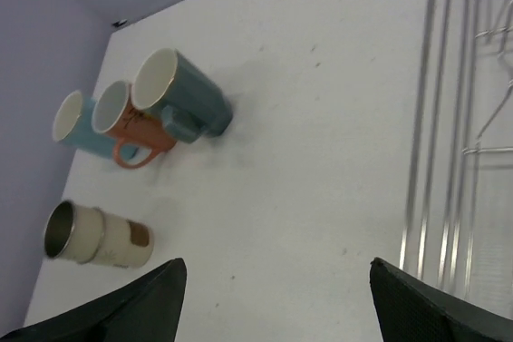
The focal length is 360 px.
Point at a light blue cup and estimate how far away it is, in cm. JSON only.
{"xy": [71, 125], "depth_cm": 53.7}
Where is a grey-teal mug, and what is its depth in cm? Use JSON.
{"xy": [172, 89], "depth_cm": 39.9}
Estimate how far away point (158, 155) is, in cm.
56.8
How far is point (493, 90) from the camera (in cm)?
30.9
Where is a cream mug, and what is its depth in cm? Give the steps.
Position in the image: (82, 234)
Opposite edges: (95, 263), (103, 211)
Apparent size = √((103 − 95)² + (263 − 211)²) = 53 px
True size ≈ 6.8 cm
Distance = focal length × true size / apparent size = 360 × 6.8 / 53 = 46.2 cm
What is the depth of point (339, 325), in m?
0.334
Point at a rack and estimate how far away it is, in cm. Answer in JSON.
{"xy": [482, 239], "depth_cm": 28.5}
